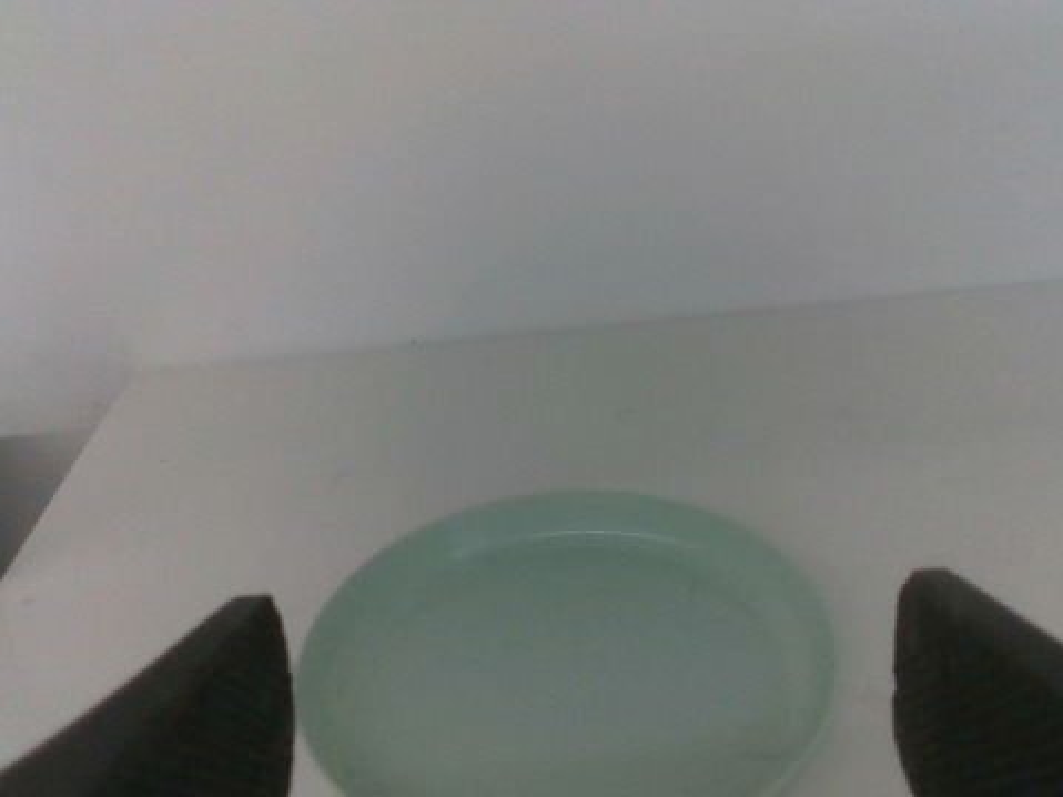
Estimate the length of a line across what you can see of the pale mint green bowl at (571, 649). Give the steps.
Real size ≈ 18.5 cm
Edge pixels: (307, 643), (831, 643)
Size in the image = 831 − 307 = 524 px
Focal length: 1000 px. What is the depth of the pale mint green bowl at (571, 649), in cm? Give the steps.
Distance = focal length × real size ÷ size in the image = 1000 × 18.5 ÷ 524 = 35.3 cm
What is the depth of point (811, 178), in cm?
63.0
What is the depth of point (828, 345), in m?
0.619
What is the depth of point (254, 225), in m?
0.612
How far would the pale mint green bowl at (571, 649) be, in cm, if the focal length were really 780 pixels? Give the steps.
Distance = focal length × real size ÷ size in the image = 780 × 18.5 ÷ 524 = 27.5 cm
